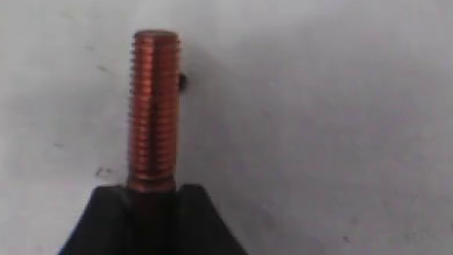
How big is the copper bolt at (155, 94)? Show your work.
Physical span ≈ 2.8 cm
Opposite edges: (151, 191), (158, 31)
Span in the image = sqrt((158 - 151)^2 + (191 - 31)^2) = 160 px
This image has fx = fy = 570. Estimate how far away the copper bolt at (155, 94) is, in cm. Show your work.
Depth = focal length * physical span / span in the image = 570 * 2.8 / 160 = 10.0 cm
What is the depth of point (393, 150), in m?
0.12
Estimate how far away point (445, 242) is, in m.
0.13
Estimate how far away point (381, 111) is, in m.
0.12
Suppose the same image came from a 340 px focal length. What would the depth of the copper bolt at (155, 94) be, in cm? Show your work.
Depth = focal length * physical span / span in the image = 340 * 2.8 / 160 = 5.9 cm
